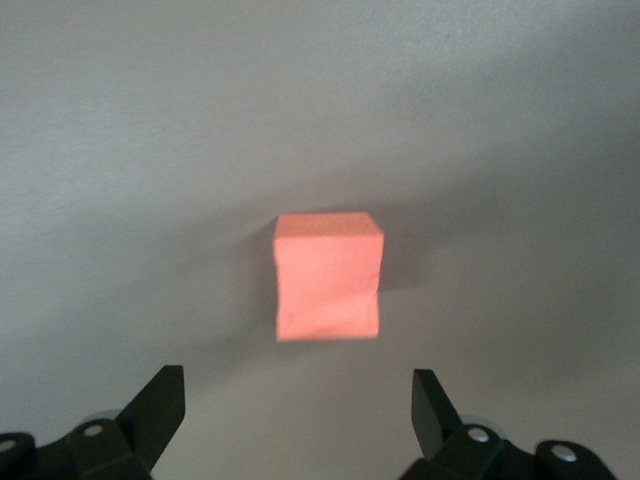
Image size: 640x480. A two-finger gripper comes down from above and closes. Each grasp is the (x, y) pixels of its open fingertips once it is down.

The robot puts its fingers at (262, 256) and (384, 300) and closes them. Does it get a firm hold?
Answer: Yes

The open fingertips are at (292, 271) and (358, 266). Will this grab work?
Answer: No

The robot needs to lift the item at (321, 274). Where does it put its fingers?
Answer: [[263, 269], [386, 267]]

